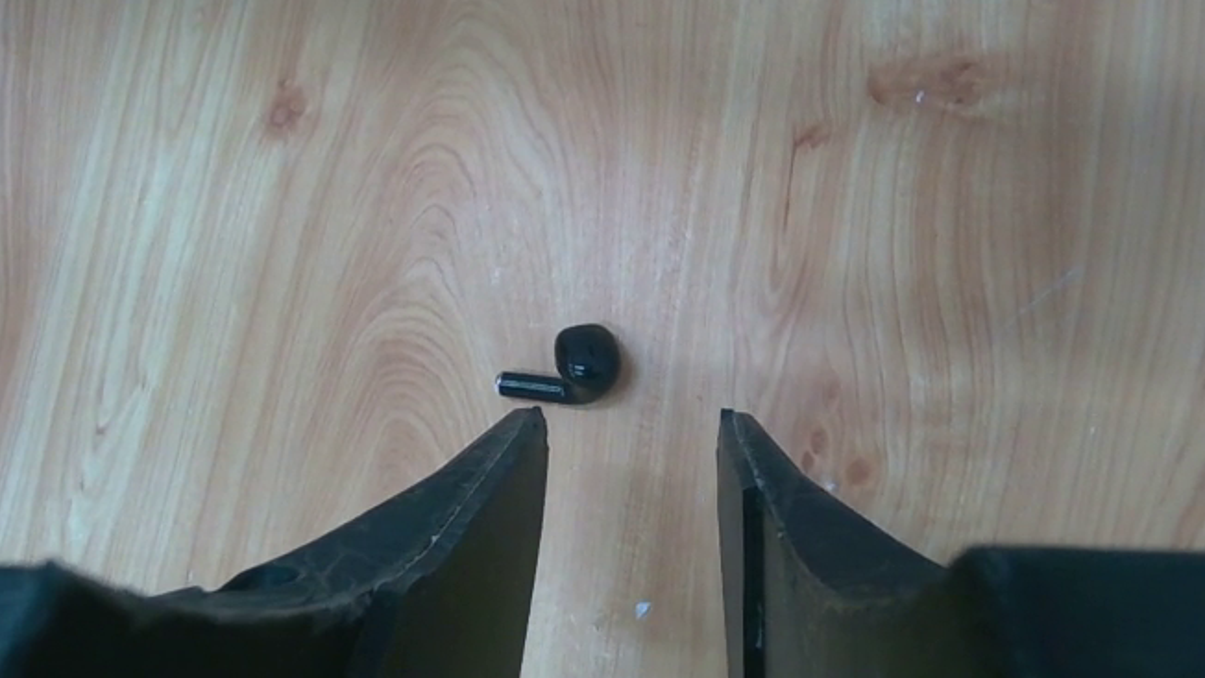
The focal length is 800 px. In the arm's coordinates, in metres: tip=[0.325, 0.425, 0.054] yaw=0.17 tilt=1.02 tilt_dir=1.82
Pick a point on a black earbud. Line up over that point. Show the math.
Black earbud: pixel (588, 361)
Going straight down, the gripper lands at: (651, 438)
Error right in the image ~ -0.013 m
Error up in the image ~ 0.017 m
Image right, in the arm's axes = (cos(yaw), sin(yaw)) = (cos(0.17), sin(0.17)) = (0.986, 0.169)
Image up, in the arm's axes = (-sin(yaw), cos(yaw)) = (-0.169, 0.986)
Move = error right * image right + error up * image up = -0.013 * (0.986, 0.169) + 0.017 * (-0.169, 0.986) = (-0.016, 0.015) m
Target = tip + move = (0.325, 0.425) + (-0.016, 0.015) = (0.309, 0.440) m
Distance to move = sqrt((-0.016)**2 + 0.015**2) = 0.022 m
Lined up to begin with (within 0.02 m)? 0.022 >= 0.02, so no
